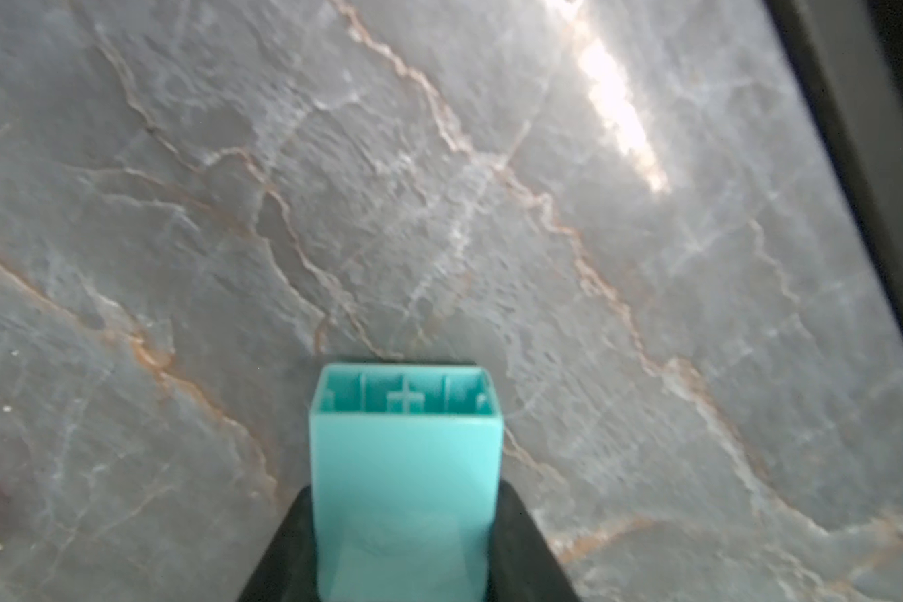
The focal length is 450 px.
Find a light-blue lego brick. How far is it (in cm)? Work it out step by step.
Pixel: (408, 426)
Edge pixels: (312, 483), (498, 486)
Size in pixels = sqrt((498 - 312)^2 + (486 - 483)^2) = 186 px
Physical size ≈ 3.2 cm
Distance = focal length * physical size / size in pixels = 450 * 3.2 / 186 = 7.7 cm
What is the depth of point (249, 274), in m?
0.086
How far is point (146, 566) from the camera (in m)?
0.106
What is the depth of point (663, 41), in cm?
7.3
